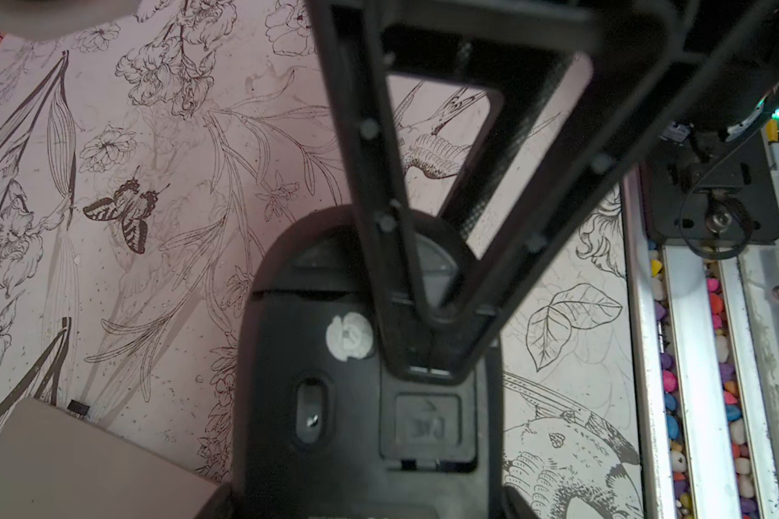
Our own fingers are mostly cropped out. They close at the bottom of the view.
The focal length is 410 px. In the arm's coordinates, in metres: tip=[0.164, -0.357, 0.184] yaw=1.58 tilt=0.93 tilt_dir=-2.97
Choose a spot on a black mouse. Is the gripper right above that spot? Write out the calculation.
Black mouse: at (365, 455)
Going straight down, the gripper lands at: (369, 508)
Offset right in the picture: about 0.003 m
Offset up in the picture: about 0.009 m
Picture right, in the arm's axes = (cos(yaw), sin(yaw)) = (cos(1.58), sin(1.58)) = (-0.009, 1.000)
Picture up, in the arm's axes = (-sin(yaw), cos(yaw)) = (-1.000, -0.009)
Move = offset right * picture right + offset up * picture up = 0.003 * (-0.009, 1.000) + 0.009 * (-1.000, -0.009) = (-0.009, 0.003) m
New position = tip + move = (0.164, -0.357) + (-0.009, 0.003) = (0.155, -0.354) m
Length of the move = sqrt((-0.009)^2 + 0.003^2) = 0.009 m
Lined up (within 0.02 m)? 0.009 < 0.02, so yes
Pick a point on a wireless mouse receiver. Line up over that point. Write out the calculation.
Wireless mouse receiver: at (76, 408)
Going straight down, the gripper lands at: (369, 508)
Offset right in the picture: about -0.259 m
Offset up in the picture: about 0.052 m
Picture right, in the arm's axes = (cos(yaw), sin(yaw)) = (cos(1.58), sin(1.58)) = (-0.009, 1.000)
Picture up, in the arm's axes = (-sin(yaw), cos(yaw)) = (-1.000, -0.009)
Move = offset right * picture right + offset up * picture up = -0.259 * (-0.009, 1.000) + 0.052 * (-1.000, -0.009) = (-0.050, -0.259) m
New position = tip + move = (0.164, -0.357) + (-0.050, -0.259) = (0.114, -0.616) m
Length of the move = sqrt((-0.050)^2 + (-0.259)^2) = 0.264 m
Lined up to begin with (within 0.02 m)? 0.264 >= 0.02, so no
